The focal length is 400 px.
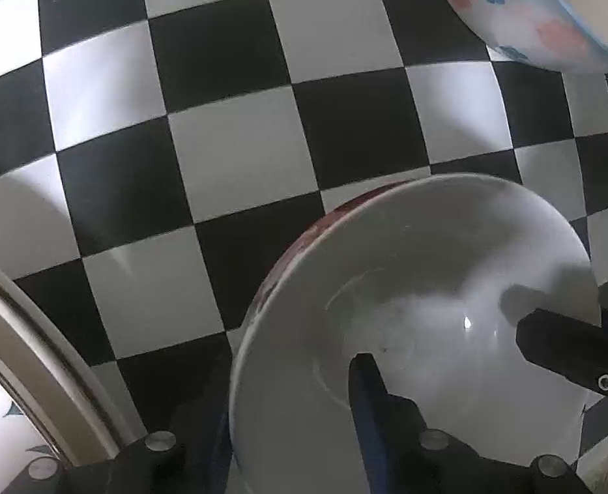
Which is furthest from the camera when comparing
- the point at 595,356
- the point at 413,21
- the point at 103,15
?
the point at 413,21

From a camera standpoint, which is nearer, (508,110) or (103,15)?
(103,15)

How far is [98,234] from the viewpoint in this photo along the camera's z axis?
124 mm

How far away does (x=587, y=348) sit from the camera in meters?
0.086

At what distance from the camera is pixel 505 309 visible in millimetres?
124

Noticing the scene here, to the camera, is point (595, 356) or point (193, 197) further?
point (193, 197)

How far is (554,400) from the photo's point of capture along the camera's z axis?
0.356 ft

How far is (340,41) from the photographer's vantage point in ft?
0.443

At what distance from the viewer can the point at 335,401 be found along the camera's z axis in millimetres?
128

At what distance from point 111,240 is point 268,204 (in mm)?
56

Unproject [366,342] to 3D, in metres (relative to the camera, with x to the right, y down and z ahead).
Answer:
(0.021, 0.032, 0.130)

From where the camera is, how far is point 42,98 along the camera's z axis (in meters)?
0.114

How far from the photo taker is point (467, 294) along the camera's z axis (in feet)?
0.424

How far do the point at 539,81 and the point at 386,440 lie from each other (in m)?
0.176

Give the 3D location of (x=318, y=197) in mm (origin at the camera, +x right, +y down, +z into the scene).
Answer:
(5, -18, 139)

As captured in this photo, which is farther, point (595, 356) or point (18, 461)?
point (18, 461)

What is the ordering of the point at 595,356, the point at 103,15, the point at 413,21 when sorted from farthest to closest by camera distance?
the point at 413,21, the point at 103,15, the point at 595,356

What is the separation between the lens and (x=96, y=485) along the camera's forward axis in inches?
2.30

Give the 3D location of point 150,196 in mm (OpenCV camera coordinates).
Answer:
(-52, -17, 127)

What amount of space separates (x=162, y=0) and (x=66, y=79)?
0.150 ft

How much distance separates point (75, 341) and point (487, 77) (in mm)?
198

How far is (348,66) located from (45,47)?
0.116 metres

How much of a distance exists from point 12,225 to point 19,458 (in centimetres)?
10.1
